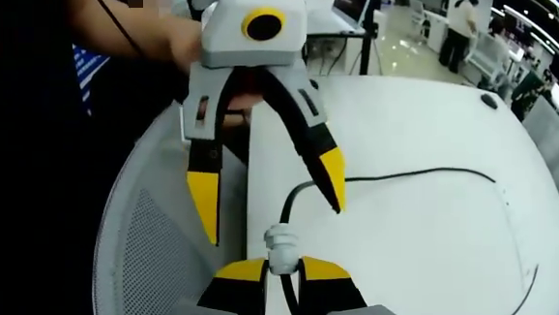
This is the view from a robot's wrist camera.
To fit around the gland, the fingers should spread 1.9 centimetres.
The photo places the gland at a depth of 11.6 centimetres.
